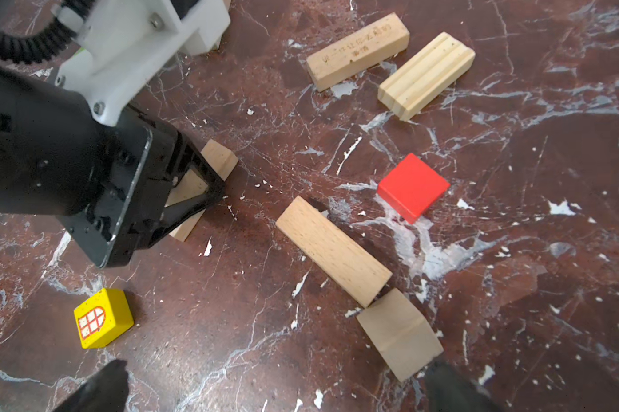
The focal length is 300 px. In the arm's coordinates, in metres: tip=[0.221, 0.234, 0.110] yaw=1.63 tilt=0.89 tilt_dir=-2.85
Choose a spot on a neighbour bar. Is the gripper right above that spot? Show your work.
Neighbour bar: pixel (334, 250)
Where the gripper would land: (317, 355)
Offset right in the picture ≈ 0.016 m
Offset up in the picture ≈ 0.056 m
Picture right, in the arm's axes = (cos(yaw), sin(yaw)) = (cos(1.63), sin(1.63)) = (-0.059, 0.998)
Picture up, in the arm's axes = (-sin(yaw), cos(yaw)) = (-0.998, -0.059)
Move = offset right × picture right + offset up × picture up = 0.016 × (-0.059, 0.998) + 0.056 × (-0.998, -0.059) = (-0.057, 0.013) m
Goal = tip + move = (0.221, 0.234) + (-0.057, 0.013) = (0.164, 0.247) m
Length of the move = √((-0.057)² + 0.013²) = 0.058 m
Lined up (within 0.02 m)? 0.058 ≥ 0.02, so no
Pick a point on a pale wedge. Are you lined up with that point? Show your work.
Pale wedge: pixel (398, 333)
Where the gripper would land: (317, 355)
Offset right in the picture ≈ 0.047 m
Offset up in the picture ≈ 0.011 m
Picture right, in the arm's axes = (cos(yaw), sin(yaw)) = (cos(1.63), sin(1.63)) = (-0.059, 0.998)
Picture up, in the arm's axes = (-sin(yaw), cos(yaw)) = (-0.998, -0.059)
Move = offset right × picture right + offset up × picture up = 0.047 × (-0.059, 0.998) + 0.011 × (-0.998, -0.059) = (-0.014, 0.046) m
Goal = tip + move = (0.221, 0.234) + (-0.014, 0.046) = (0.207, 0.280) m
Length of the move = √((-0.014)² + 0.046²) = 0.048 m
Lined up (within 0.02 m)? 0.048 ≥ 0.02, so no
